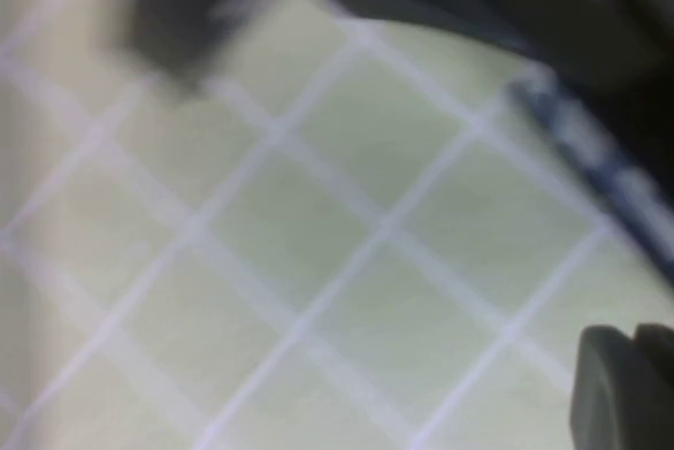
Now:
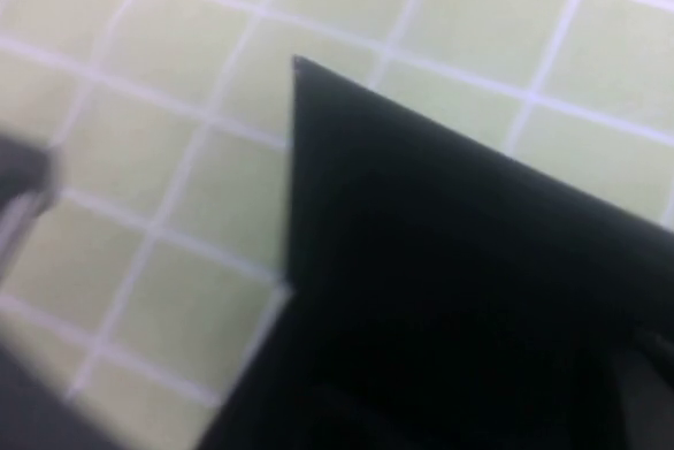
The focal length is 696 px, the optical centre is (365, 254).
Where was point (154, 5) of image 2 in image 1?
out of view
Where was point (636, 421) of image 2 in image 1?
on the gripper
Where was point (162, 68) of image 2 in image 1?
out of view
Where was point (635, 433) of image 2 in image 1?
on the gripper
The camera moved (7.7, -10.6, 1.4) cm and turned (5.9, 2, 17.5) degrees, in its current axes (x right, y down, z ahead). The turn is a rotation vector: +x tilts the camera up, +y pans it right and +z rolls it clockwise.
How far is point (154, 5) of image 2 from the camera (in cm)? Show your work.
Same point in image 1: out of view, so can't triangulate
Estimated depth ≈ 24.8 cm
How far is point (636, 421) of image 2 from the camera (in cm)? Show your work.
Same point in image 1: it moves with the camera, so can't triangulate
Estimated depth ≈ 8.6 cm
